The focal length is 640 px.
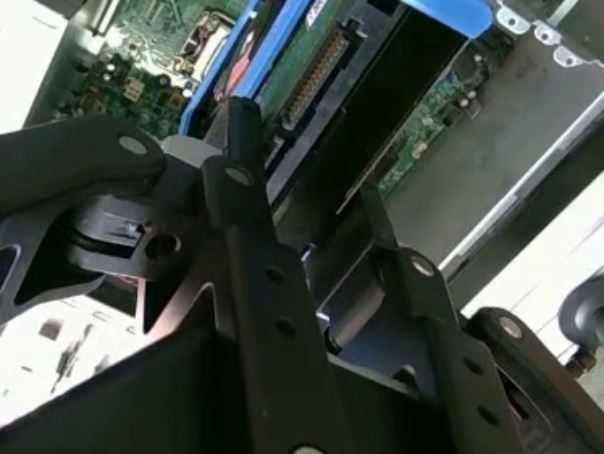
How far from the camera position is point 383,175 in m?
0.49

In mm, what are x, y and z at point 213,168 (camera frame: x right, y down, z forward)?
(-16, -11, 116)

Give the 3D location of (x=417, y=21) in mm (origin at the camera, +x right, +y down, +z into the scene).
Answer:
(22, -39, 123)

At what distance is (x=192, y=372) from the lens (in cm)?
7.8

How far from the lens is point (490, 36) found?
1.427 ft

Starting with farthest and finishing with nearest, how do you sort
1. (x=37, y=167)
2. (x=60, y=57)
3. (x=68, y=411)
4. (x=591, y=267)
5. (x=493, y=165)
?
(x=591, y=267) → (x=493, y=165) → (x=60, y=57) → (x=37, y=167) → (x=68, y=411)

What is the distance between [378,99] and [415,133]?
14.10 inches

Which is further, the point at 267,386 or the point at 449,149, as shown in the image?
the point at 449,149

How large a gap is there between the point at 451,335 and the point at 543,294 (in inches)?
20.80

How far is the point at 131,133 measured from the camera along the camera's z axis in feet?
0.37

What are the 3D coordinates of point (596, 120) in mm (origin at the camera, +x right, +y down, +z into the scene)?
(140, -51, 316)

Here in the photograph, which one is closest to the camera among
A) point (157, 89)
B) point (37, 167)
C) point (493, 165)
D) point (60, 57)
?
point (37, 167)

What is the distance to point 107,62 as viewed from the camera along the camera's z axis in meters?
0.44

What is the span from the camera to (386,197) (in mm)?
516

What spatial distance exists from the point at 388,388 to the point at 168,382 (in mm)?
34

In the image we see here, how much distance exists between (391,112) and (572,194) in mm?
231

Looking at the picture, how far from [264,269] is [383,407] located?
0.03m

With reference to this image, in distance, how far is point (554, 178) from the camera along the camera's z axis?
0.33 metres

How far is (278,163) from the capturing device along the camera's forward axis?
13.9 cm

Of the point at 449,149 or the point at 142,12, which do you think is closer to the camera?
the point at 142,12

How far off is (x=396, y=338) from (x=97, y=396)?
0.06m

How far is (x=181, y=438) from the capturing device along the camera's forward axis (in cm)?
7.0

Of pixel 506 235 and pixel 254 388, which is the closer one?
pixel 254 388
